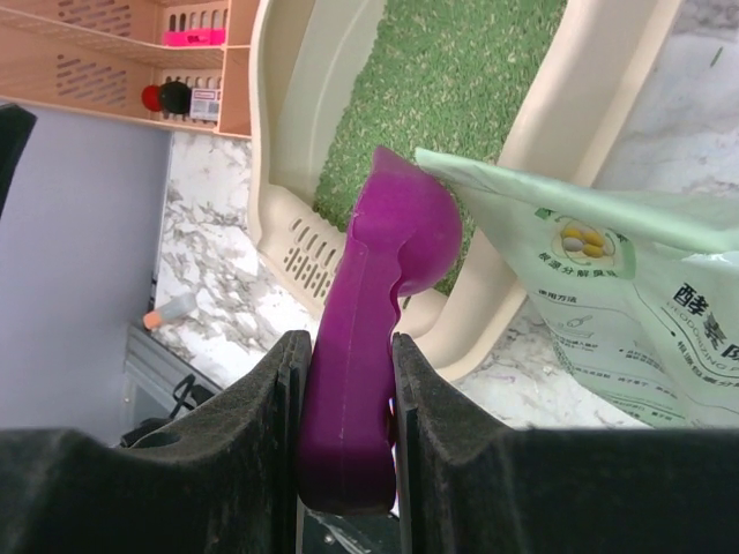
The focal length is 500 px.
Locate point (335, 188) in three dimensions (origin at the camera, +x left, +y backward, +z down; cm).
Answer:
(3.4, -50.8, -8.9)

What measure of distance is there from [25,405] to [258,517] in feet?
2.725

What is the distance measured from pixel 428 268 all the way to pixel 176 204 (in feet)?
1.964

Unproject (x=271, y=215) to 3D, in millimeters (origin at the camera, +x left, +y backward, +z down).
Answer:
(89, -460, -57)

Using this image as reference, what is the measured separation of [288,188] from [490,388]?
10.63 inches

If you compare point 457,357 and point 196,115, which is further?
point 196,115

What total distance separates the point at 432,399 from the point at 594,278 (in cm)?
16.4

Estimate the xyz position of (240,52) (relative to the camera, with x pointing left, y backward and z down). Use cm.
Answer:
(12.7, -49.3, -22.2)

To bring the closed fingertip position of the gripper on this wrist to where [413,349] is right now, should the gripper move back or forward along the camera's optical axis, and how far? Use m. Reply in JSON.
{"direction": "back", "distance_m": 0.023}

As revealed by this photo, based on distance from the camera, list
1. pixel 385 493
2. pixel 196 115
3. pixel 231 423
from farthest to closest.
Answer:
pixel 196 115, pixel 385 493, pixel 231 423

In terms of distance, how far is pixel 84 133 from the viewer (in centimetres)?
66.8

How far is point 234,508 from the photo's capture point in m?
0.063

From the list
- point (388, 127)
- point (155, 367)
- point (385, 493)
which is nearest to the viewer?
point (385, 493)

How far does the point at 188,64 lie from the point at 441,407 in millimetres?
649

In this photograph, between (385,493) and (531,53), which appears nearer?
(385,493)

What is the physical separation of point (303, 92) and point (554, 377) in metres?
0.335

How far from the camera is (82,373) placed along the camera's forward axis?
2.563 ft

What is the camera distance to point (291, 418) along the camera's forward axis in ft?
0.336

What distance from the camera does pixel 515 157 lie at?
26.8 cm

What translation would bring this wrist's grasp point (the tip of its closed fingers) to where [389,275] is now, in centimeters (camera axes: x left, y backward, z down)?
(-1.2, -2.0, -2.0)

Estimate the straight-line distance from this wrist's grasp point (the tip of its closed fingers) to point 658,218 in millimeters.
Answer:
102

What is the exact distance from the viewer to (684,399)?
9.10 inches

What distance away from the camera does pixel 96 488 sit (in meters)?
0.038

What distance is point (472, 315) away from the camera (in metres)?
0.340

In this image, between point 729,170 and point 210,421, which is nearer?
point 210,421

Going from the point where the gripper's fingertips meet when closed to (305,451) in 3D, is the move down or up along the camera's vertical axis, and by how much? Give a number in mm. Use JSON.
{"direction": "down", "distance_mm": 18}

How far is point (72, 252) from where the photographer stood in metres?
0.708
